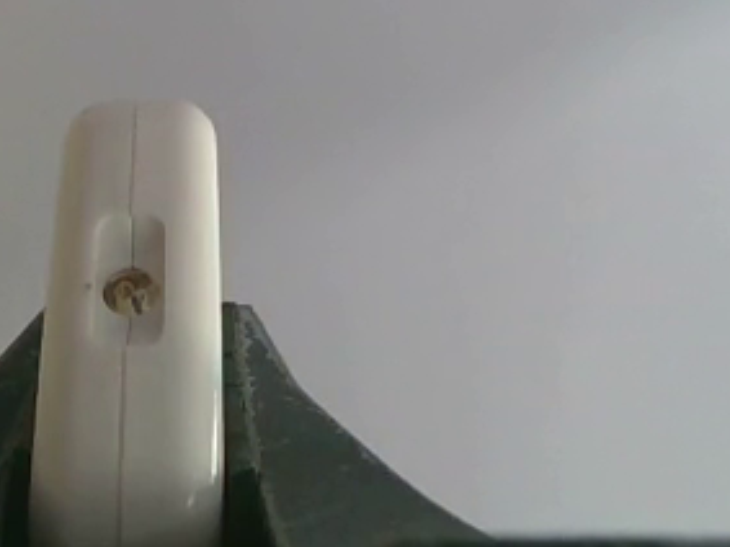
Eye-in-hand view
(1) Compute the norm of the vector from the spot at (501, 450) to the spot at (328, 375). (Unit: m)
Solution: 0.147 meters.
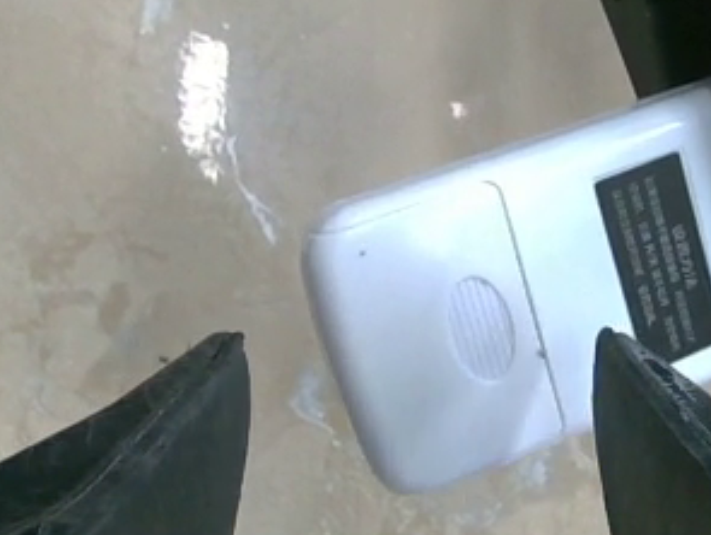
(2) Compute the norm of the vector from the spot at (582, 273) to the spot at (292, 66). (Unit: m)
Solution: 0.248 meters.
